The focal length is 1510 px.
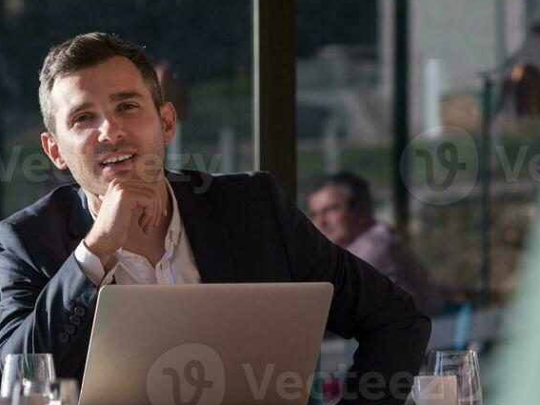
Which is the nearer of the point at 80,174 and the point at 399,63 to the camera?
the point at 80,174

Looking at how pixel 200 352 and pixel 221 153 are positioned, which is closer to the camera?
pixel 200 352

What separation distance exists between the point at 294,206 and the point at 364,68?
12.9 ft

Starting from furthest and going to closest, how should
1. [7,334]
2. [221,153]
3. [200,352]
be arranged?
[221,153], [7,334], [200,352]

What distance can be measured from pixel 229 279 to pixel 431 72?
4283 mm

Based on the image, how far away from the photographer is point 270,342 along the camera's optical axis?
8.73 feet

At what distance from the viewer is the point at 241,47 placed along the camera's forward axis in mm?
6953

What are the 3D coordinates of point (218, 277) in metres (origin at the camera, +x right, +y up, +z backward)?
(-0.11, -0.17, -3.34)

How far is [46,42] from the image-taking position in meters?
7.20

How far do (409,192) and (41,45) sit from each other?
1928mm

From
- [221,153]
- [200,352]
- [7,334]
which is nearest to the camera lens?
[200,352]

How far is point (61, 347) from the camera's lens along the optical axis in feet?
9.90

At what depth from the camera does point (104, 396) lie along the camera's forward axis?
2707 millimetres

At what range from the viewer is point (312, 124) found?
7.11 meters

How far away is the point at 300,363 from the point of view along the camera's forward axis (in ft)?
8.94

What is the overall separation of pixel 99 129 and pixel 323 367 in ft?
9.93

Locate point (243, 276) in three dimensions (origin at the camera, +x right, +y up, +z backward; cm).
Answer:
(-6, -17, -338)

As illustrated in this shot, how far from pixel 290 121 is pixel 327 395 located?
1034 mm

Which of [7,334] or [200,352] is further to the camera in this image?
[7,334]

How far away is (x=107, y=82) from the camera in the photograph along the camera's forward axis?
349cm

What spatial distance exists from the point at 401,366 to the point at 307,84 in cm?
392

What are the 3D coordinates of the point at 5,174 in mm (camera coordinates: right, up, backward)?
(-1226, 128, -6957)

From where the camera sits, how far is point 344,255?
3.51 meters
